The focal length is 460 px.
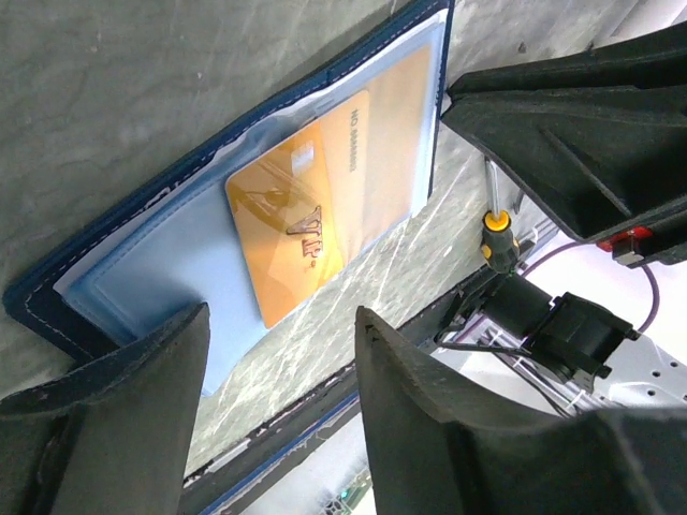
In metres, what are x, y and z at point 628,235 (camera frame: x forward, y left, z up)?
(0.196, -0.113, 0.009)

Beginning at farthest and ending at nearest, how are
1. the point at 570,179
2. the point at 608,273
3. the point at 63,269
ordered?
the point at 608,273
the point at 570,179
the point at 63,269

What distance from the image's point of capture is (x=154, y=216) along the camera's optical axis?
11.5 centimetres

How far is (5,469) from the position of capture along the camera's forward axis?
4.6 cm

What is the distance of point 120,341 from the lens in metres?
0.13

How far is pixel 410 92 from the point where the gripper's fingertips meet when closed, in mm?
93

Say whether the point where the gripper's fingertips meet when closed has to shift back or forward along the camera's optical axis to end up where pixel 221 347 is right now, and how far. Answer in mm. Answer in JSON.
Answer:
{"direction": "forward", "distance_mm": 21}

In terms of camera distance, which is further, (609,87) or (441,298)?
(441,298)

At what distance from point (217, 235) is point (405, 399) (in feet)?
0.26

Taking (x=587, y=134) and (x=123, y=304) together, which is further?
(x=587, y=134)

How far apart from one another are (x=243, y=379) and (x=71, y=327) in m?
0.12

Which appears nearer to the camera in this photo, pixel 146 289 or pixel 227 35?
pixel 227 35

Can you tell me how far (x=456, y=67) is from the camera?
0.647ft

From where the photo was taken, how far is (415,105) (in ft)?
0.59

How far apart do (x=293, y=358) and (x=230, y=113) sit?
6.58 inches

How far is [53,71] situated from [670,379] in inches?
20.89

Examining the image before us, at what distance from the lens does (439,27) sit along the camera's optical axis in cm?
16.3

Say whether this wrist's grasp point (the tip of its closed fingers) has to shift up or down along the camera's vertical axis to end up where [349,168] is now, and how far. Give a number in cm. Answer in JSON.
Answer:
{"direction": "up", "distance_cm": 5.0}

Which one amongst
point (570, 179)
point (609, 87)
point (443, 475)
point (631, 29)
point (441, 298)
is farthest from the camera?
point (441, 298)

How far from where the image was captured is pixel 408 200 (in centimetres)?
22.8

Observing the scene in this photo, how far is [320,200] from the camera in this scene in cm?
16.4

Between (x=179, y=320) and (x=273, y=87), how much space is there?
0.07 metres

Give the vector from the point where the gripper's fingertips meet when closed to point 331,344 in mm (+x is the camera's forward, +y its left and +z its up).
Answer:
(143, -12, -36)

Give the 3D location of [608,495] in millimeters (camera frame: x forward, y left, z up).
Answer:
(35, -19, -17)

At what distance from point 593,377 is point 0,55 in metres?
0.52

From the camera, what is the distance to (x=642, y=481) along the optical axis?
0.03 m

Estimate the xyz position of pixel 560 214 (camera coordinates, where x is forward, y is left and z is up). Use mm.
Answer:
(202, -90, 18)
